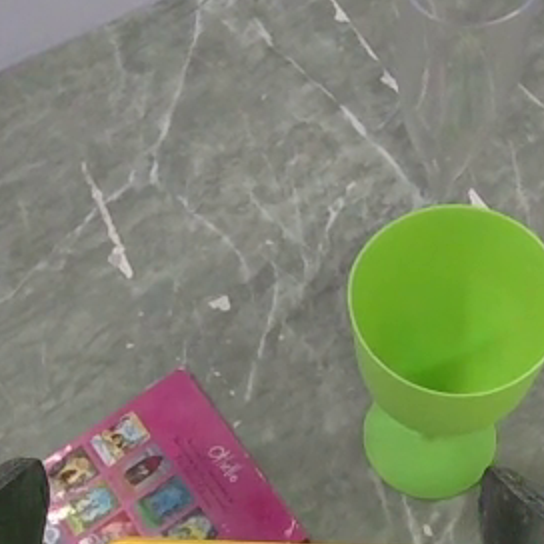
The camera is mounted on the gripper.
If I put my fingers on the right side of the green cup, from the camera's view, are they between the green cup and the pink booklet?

no

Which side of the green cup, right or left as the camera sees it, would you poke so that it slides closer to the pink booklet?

right

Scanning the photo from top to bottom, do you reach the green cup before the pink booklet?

yes

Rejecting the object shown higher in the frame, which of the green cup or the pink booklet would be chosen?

the pink booklet

